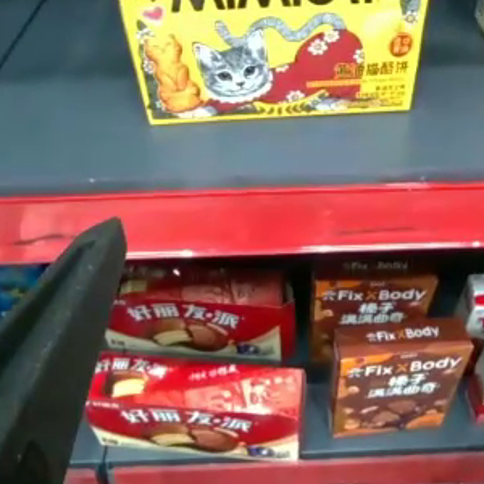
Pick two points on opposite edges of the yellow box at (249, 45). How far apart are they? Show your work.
Physical span ~ 18.6 cm
Edges: (128, 45), (421, 45)
Span in pixels = 421 - 128 = 293 px
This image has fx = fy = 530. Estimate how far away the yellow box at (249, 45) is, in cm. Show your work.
Depth = focal length * physical span / span in pixels = 530 * 18.6 / 293 = 33.6 cm
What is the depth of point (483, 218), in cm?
34.6
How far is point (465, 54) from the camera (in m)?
0.45
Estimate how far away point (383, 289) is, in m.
0.64
